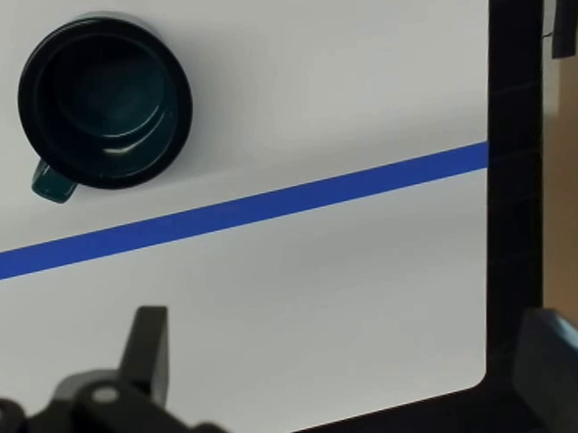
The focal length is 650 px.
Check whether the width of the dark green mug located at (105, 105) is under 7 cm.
no
